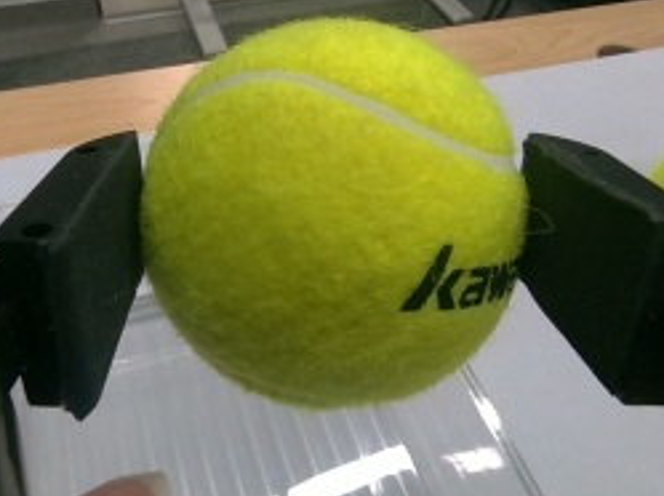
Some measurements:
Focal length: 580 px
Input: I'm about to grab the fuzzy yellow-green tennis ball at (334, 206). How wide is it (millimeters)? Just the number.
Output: 54
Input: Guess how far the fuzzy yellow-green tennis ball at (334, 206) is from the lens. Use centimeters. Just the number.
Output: 6.7
